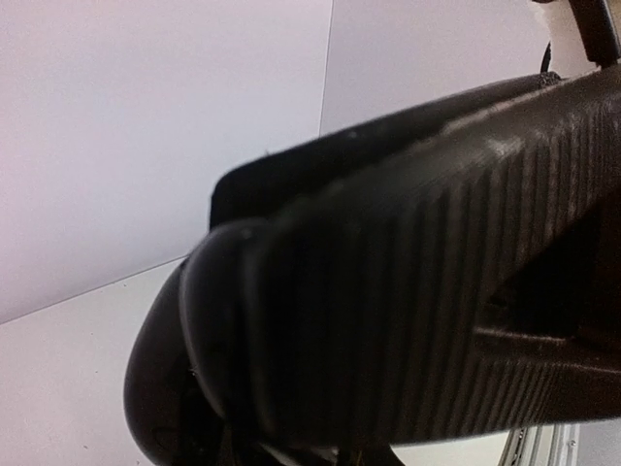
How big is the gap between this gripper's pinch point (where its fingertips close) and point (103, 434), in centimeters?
37.9

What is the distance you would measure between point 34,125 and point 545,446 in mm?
913

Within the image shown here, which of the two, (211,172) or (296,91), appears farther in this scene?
(296,91)

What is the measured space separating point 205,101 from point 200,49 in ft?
0.368

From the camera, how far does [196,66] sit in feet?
1.952

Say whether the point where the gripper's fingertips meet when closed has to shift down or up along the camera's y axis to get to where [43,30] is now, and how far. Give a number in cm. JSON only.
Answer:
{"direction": "up", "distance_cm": 36.3}

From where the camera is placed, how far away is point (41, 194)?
44.6 centimetres

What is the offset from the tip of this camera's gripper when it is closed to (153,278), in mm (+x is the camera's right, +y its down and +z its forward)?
(-301, 51, 531)

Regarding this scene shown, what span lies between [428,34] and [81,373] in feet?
3.262

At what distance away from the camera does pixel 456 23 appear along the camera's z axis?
2.081 ft

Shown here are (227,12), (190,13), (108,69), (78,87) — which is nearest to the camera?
(78,87)

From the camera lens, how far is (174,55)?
21.59 inches

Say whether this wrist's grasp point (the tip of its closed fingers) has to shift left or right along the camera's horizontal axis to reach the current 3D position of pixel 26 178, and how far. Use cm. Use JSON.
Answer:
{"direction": "left", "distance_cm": 45.8}

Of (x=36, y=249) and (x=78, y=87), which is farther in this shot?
(x=36, y=249)

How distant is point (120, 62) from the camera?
0.474 m

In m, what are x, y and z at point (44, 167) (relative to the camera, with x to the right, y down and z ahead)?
(-0.435, -0.101, 0.435)

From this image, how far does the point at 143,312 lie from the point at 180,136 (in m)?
0.356

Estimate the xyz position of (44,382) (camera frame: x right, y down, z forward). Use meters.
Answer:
(-0.372, 0.225, 0.339)

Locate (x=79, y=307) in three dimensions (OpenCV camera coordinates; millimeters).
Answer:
(-411, 148, 503)

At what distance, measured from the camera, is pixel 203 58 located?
23.60 inches

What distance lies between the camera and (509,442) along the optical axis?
326 mm

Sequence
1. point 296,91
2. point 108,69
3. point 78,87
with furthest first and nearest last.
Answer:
point 296,91
point 108,69
point 78,87

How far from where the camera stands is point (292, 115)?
0.868 meters

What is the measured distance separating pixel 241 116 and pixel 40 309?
0.609 m

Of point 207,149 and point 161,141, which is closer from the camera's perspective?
point 161,141

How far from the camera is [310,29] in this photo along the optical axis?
0.791 meters

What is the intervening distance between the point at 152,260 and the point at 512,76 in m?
0.925
